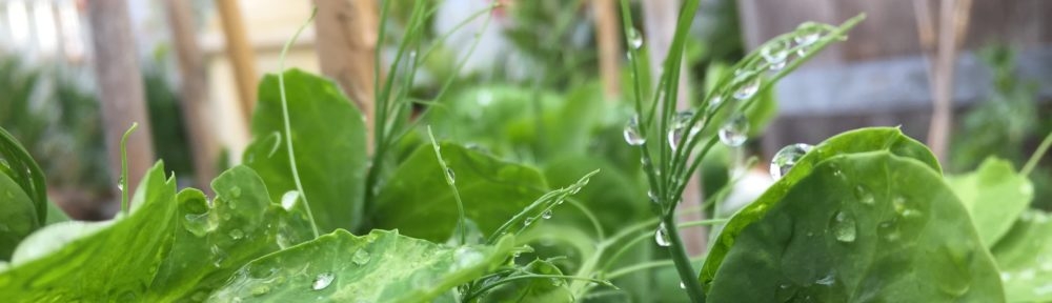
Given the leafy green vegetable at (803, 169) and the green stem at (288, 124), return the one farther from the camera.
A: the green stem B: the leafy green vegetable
A
